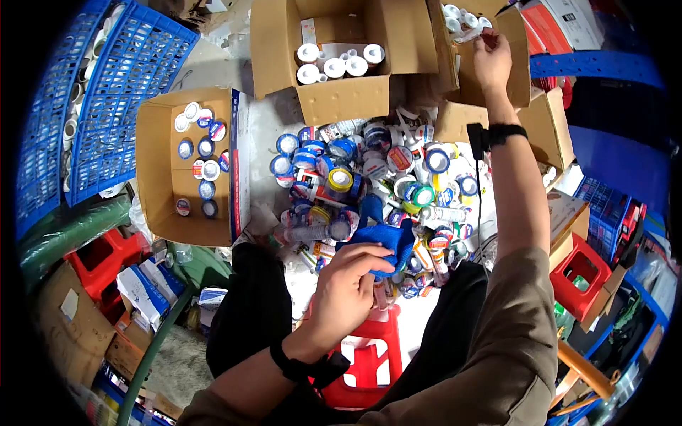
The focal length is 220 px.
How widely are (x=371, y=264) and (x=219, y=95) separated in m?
0.731

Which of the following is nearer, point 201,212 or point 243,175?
point 243,175

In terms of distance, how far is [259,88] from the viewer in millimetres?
403

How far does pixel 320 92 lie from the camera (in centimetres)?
40.5

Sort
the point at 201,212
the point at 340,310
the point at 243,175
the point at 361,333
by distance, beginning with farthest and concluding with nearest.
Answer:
the point at 361,333, the point at 201,212, the point at 243,175, the point at 340,310

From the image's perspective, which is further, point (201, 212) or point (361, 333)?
point (361, 333)

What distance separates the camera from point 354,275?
24.3 centimetres

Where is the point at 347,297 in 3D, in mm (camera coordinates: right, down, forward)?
(-6, 100, 235)

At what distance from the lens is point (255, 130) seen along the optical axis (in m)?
0.624

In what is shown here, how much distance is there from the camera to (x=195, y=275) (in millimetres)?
734

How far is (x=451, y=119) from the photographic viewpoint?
0.437 meters

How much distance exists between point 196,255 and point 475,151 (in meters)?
0.986

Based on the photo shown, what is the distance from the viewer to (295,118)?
2.038 feet

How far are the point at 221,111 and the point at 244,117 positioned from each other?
14.5cm

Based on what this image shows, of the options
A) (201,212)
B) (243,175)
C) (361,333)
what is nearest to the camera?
(243,175)

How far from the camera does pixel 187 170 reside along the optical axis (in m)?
0.619

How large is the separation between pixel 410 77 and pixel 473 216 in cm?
57.7

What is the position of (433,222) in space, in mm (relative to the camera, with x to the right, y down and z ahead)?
(253, 38, 656)

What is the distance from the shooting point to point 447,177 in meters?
0.620

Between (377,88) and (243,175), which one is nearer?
(377,88)

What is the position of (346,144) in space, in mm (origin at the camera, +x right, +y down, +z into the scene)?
(-16, -182, 595)

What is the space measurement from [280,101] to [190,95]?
0.336 metres

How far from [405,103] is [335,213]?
0.407m
